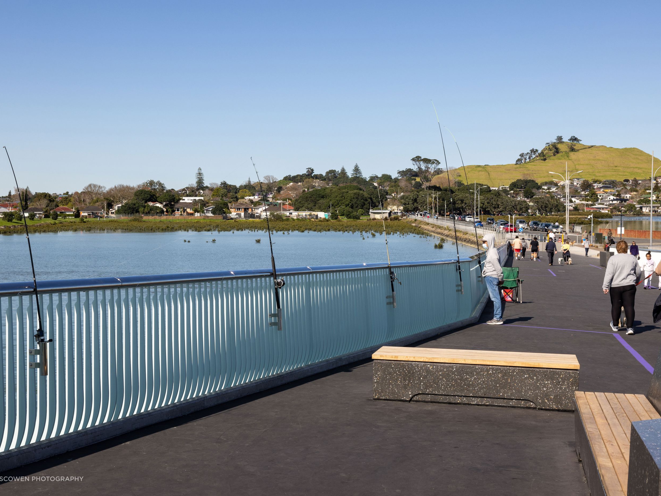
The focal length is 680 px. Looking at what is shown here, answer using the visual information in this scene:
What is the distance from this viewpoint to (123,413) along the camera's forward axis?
19.9ft

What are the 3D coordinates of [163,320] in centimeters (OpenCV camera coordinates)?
(-160, 70, 647)

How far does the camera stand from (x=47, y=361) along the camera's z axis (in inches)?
207

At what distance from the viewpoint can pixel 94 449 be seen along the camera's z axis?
219 inches

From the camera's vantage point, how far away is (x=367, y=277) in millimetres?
9826

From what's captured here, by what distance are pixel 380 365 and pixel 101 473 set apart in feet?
10.5

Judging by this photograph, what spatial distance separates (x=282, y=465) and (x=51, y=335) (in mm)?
2110

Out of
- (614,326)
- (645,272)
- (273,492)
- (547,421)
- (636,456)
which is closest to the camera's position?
(636,456)

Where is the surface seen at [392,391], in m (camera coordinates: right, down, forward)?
(0.66, 1.53, 7.25)

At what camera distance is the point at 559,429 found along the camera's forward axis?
6190 millimetres

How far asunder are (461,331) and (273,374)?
576cm

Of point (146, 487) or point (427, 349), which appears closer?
point (146, 487)

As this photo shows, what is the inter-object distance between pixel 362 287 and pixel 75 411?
4957 mm

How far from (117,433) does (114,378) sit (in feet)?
1.59

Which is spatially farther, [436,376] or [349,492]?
[436,376]

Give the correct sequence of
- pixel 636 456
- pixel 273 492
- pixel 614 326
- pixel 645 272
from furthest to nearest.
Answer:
pixel 645 272
pixel 614 326
pixel 273 492
pixel 636 456

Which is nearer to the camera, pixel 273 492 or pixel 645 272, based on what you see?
pixel 273 492

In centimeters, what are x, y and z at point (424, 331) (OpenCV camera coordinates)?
(162, 143, 1167)

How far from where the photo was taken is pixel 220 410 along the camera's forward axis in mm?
6895

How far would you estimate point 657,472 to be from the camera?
7.64 ft

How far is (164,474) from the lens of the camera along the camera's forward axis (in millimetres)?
4964

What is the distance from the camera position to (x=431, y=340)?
11620 mm

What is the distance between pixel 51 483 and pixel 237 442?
154 centimetres
